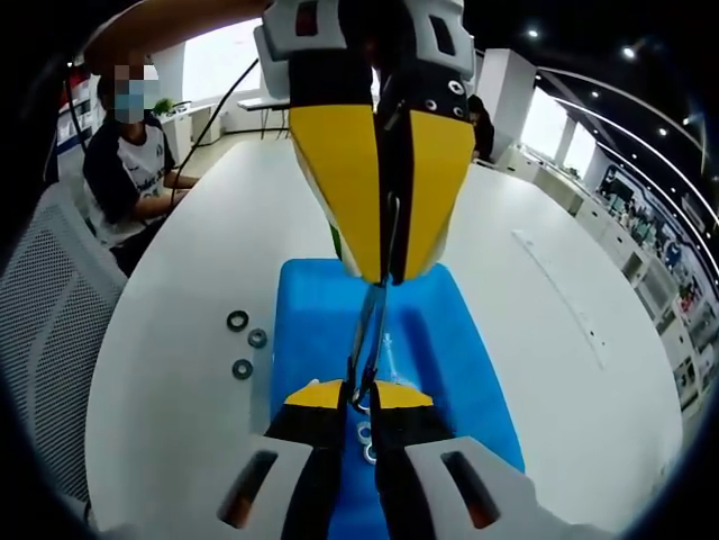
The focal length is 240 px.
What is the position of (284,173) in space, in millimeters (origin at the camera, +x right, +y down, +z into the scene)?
(-142, -182, 387)

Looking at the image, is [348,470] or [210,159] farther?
[210,159]

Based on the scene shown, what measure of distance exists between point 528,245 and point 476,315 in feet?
0.80

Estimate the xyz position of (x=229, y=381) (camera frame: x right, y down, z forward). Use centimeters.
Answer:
(-9.3, 7.5, 13.6)

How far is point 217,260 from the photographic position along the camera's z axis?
21.4 cm

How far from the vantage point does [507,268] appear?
0.943ft

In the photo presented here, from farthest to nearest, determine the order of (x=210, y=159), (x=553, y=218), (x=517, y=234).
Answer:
1. (x=210, y=159)
2. (x=553, y=218)
3. (x=517, y=234)

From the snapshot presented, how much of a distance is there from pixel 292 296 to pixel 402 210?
12.0 centimetres

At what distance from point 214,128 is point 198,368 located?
4410mm

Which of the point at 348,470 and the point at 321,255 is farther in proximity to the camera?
the point at 321,255

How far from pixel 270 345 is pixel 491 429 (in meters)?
0.16

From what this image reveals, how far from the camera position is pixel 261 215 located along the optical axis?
28.1 cm

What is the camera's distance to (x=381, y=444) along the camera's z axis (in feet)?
0.21

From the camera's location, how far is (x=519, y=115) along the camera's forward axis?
2909 mm

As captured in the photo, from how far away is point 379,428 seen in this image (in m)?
0.07

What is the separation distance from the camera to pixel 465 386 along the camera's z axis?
0.13m

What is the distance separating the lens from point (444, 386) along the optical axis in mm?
152

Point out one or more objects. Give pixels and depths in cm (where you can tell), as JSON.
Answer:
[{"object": "table", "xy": [169, 371], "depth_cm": 12.4}, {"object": "container", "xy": [449, 349], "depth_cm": 15.6}, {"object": "thin metal tweezers", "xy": [372, 333]}]
